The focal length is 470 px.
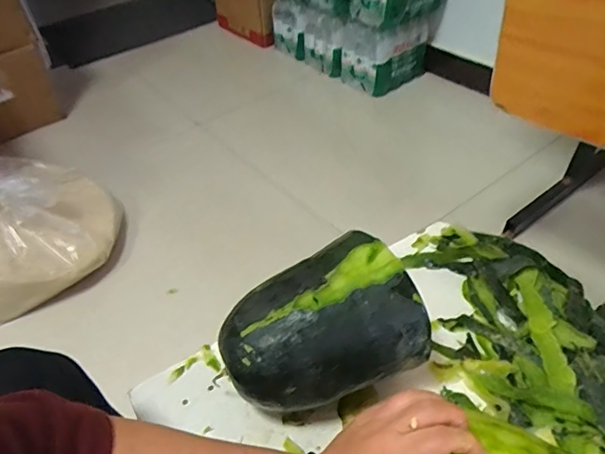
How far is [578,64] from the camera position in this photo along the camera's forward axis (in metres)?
0.686

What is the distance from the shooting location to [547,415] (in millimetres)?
556

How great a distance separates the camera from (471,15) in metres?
1.558

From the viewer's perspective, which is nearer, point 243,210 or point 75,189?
point 75,189

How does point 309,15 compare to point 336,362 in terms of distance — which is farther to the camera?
point 309,15

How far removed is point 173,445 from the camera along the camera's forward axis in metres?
0.363

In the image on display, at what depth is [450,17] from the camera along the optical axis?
1523 millimetres

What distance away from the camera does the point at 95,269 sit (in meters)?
1.056

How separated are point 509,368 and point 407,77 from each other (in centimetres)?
117.1

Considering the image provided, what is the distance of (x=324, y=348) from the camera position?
0.500m

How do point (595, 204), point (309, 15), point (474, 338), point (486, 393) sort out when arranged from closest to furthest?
point (486, 393) < point (474, 338) < point (595, 204) < point (309, 15)

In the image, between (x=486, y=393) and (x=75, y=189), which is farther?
(x=75, y=189)

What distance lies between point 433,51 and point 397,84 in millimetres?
173

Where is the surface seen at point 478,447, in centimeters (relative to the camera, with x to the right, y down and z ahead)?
(13.1, 16.5, 36.6)

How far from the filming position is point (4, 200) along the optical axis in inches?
39.14

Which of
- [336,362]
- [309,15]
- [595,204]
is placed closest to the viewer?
[336,362]

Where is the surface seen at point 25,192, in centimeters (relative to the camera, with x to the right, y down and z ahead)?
(-60.9, -7.6, 100.5)

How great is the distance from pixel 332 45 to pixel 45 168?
0.969 meters

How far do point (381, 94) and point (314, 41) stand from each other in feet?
1.013

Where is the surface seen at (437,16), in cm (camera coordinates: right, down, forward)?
(41.3, -64.8, 149.2)

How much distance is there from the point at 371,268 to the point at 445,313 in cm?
20.5

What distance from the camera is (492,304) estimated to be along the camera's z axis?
67.1 cm

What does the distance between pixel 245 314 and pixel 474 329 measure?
320 millimetres
